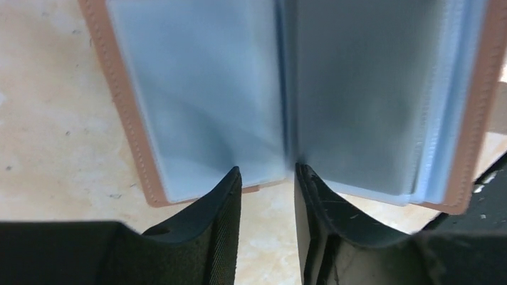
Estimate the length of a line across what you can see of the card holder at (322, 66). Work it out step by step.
Real size ≈ 15.1 cm
Edge pixels: (110, 87), (495, 87)
Apparent size = 495 − 110 = 385 px
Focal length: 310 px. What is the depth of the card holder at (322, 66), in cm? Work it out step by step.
Distance = focal length × real size ÷ apparent size = 310 × 15.1 ÷ 385 = 12.2 cm
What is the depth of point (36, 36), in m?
0.123
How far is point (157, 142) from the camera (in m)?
0.145
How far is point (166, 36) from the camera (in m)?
0.123
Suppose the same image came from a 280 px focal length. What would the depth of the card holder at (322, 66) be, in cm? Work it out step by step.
Distance = focal length × real size ÷ apparent size = 280 × 15.1 ÷ 385 = 11.0 cm
